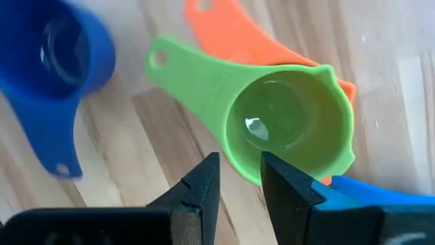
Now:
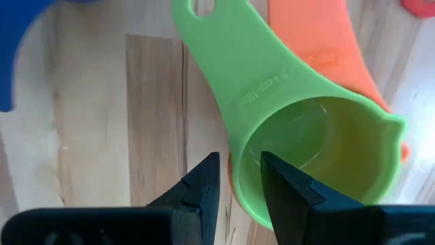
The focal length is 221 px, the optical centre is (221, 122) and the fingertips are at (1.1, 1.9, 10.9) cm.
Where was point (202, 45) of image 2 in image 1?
[172, 82]
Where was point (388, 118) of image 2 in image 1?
[316, 70]
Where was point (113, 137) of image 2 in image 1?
[151, 172]
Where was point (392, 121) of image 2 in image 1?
[320, 71]
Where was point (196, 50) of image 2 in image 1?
[168, 86]
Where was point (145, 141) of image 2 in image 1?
[174, 167]
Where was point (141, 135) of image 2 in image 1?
[169, 164]
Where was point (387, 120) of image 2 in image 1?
[316, 72]
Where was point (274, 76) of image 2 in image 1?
[219, 80]
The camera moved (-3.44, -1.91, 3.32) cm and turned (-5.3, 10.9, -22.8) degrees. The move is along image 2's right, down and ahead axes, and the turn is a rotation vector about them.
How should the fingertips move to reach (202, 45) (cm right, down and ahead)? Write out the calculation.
In image 1: (172, 82)
Lens distortion: small
With the camera's turn undone = (172, 82) rotated by (5.3, -10.9, 22.8) degrees = (150, 32)
Shift in x = 150 - 202 = -52 px
Pixels from centre = 150 - 221 = -71 px
Depth = (focal length * move right - pixels from centre * move ahead) / shift = (221 * (-3.44) - (-71) * 3.32) / (-52) = (-760.24 - (-235.72)) / (-52) = -524.52 / (-52) = 10.1 cm
Right of the camera = (x - centre x) * depth / focal length = (202 - 221) * 10.1 / 221 = -0.9 cm
Down from the camera = (y - centre y) * depth / focal length = (45 - 122) * 10.1 / 221 = -3.5 cm
Offset = (right, down, depth) - fingertips = (-0.9, -3.5, 10.1) - (1.1, 1.9, 10.9) = (-2.0, -5.4, -0.8) cm
If I closed now, would that point be between the fingertips? no
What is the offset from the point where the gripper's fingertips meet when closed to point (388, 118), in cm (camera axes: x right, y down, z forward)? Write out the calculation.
In image 1: (316, 70)
Lens distortion: small
With the camera's turn undone = (316, 70) rotated by (5.3, -10.9, 22.8) degrees = (287, 84)
Shift in x = 287 - 388 = -101 px
Pixels from centre = 287 - 221 = 66 px
Depth = (focal length * move right - pixels from centre * move ahead) / shift = (221 * (-3.44) - 66 * 3.32) / (-101) = (-760.24 - 219.12) / (-101) = -979.36 / (-101) = 9.7 cm
Right of the camera = (x - centre x) * depth / focal length = (388 - 221) * 9.7 / 221 = 7.3 cm
Down from the camera = (y - centre y) * depth / focal length = (118 - 122) * 9.7 / 221 = -0.2 cm
Offset = (right, down, depth) - fingertips = (7.3, -0.2, 9.7) - (1.1, 1.9, 10.9) = (6.2, -2.1, -1.2) cm
If I closed now, would that point be between the fingertips? no
